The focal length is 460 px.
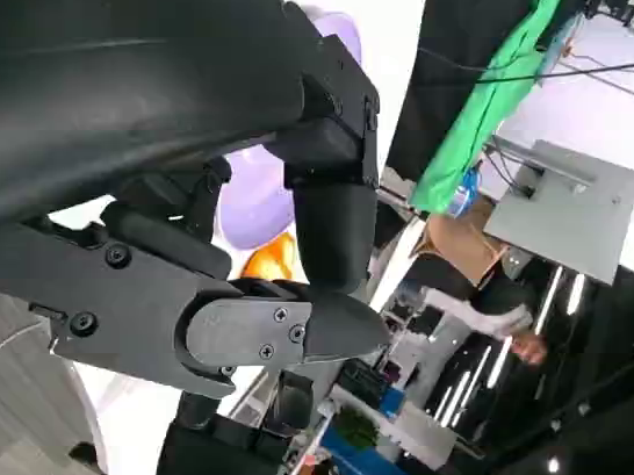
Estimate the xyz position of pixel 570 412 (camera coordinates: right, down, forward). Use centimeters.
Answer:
(222.8, 154.8, 398.6)

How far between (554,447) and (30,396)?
387.6 cm

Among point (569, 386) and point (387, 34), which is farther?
point (569, 386)

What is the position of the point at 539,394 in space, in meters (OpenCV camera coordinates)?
(2.322, 1.646, 4.751)

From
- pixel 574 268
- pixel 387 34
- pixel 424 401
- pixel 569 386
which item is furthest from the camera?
pixel 424 401

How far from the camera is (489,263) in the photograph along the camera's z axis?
1346mm

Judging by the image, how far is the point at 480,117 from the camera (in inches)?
33.72

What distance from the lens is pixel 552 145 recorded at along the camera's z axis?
5.099ft

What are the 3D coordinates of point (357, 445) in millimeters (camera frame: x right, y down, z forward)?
(443, 2320, 5041)

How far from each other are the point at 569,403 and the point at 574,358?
664 mm

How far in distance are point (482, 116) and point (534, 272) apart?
5177 mm

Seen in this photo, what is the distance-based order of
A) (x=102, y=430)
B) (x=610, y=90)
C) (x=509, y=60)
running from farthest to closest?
(x=610, y=90) > (x=509, y=60) > (x=102, y=430)

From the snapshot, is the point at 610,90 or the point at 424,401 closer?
the point at 610,90

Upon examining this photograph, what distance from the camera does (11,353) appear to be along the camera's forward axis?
1205 millimetres

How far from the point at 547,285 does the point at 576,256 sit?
4527 mm

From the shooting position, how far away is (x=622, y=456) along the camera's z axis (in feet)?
10.78

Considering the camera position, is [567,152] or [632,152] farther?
[632,152]

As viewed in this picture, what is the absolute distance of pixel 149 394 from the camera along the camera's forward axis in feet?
1.38

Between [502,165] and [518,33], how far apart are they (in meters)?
0.91

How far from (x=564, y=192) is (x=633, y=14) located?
0.53m

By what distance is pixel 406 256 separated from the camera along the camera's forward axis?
1.38 metres

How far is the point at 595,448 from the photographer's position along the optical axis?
3.46 meters

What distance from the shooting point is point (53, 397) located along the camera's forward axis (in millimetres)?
1461
